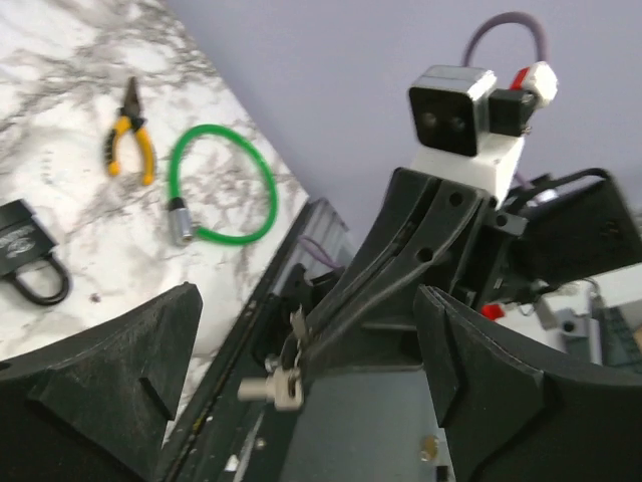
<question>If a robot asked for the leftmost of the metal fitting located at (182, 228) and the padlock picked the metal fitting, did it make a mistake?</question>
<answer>Yes</answer>
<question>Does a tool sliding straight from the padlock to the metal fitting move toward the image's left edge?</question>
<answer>No</answer>
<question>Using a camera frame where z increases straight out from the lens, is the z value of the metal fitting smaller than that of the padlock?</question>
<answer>No</answer>
